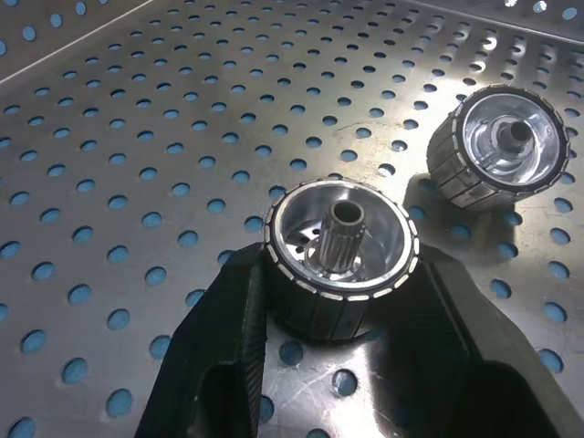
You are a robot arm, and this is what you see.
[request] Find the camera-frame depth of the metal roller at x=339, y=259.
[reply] approximately 89 mm
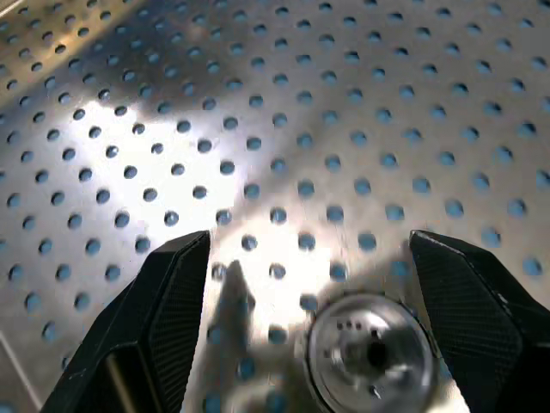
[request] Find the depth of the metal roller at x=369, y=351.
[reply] approximately 102 mm
